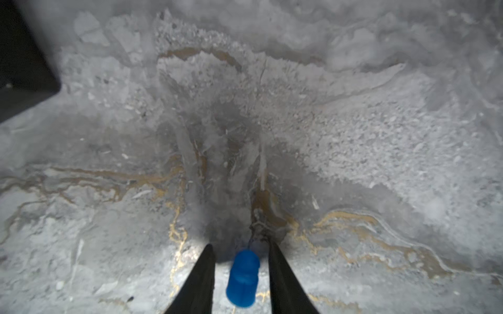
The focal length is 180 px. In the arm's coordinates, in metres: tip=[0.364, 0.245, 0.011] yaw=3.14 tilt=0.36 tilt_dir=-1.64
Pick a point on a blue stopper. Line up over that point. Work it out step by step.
Blue stopper: at (242, 277)
Where the gripper would land: (245, 254)
Offset right in the image ≈ -0.001 m
Offset up in the image ≈ -0.003 m
Image right, in the arm's axes = (cos(yaw), sin(yaw)) = (cos(3.14), sin(3.14)) = (-1.000, 0.002)
Image up, in the arm's axes = (-sin(yaw), cos(yaw)) = (-0.002, -1.000)
Move = offset right · image right + offset up · image up = -0.001 · (-1.000, 0.002) + (-0.003) · (-0.002, -1.000) = (0.001, 0.003) m
New position = tip + move = (0.364, 0.245) + (0.001, 0.003) = (0.365, 0.248) m
Length of the move = √(0.001² + 0.003²) = 0.003 m
Lined up already (within 0.02 m)? 0.003 < 0.02, so yes
